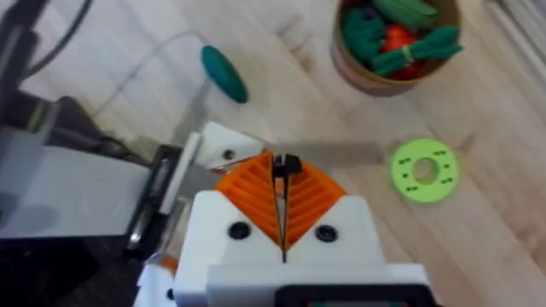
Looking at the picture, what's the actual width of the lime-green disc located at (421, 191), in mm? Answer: Approx. 90 millimeters
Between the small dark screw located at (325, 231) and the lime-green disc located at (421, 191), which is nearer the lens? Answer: The small dark screw
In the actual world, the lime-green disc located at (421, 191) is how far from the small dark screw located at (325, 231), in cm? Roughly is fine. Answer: Approx. 33 centimeters
